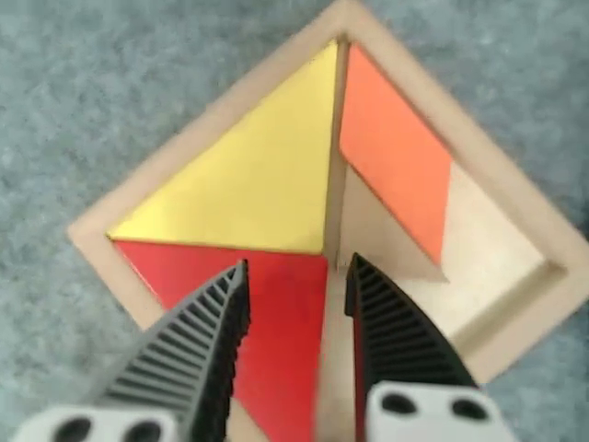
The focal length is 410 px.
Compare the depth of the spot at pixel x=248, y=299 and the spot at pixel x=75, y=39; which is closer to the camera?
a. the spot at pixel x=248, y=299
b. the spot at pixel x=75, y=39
a
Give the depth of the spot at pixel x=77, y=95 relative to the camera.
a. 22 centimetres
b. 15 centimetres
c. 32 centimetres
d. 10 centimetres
b
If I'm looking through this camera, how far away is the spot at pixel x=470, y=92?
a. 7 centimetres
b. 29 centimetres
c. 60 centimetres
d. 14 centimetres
d
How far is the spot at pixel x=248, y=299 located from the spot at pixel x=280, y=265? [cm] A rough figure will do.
2 centimetres
